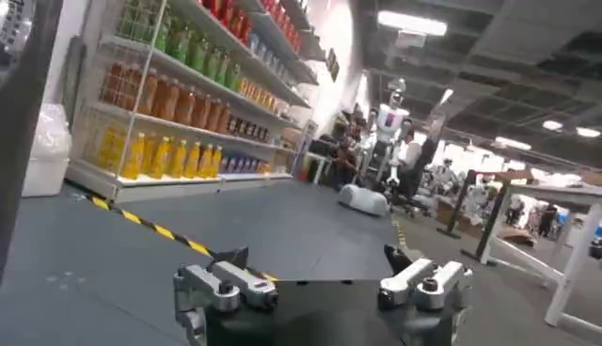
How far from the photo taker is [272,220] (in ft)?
7.002

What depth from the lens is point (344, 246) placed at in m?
2.076

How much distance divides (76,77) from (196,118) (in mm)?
666

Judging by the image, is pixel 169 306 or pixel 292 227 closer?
pixel 169 306

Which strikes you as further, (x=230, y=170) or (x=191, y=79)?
(x=230, y=170)

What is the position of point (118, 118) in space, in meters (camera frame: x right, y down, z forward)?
(-0.936, -0.294, 1.534)

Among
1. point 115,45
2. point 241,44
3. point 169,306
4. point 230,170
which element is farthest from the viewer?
point 230,170

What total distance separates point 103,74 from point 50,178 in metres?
0.569

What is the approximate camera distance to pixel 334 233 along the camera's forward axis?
236.1cm

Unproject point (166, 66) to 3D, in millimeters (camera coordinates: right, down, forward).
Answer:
(-707, -570, 1566)

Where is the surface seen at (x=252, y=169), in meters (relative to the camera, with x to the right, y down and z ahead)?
(-0.565, -0.083, 3.421)

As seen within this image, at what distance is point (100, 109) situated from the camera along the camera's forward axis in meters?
1.506

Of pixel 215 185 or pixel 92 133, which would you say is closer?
pixel 92 133

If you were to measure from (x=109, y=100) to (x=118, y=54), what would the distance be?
0.754ft

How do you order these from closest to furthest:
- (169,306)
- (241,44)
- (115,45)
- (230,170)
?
1. (169,306)
2. (115,45)
3. (241,44)
4. (230,170)

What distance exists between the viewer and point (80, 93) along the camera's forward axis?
1.474 m

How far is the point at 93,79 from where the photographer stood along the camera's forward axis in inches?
58.33

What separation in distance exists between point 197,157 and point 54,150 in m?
0.909

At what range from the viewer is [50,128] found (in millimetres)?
1205

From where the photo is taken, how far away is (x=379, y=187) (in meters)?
4.298

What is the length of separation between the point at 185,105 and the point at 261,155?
186.9 cm

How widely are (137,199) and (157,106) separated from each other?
525 millimetres

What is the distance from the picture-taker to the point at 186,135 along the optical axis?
2.005 m
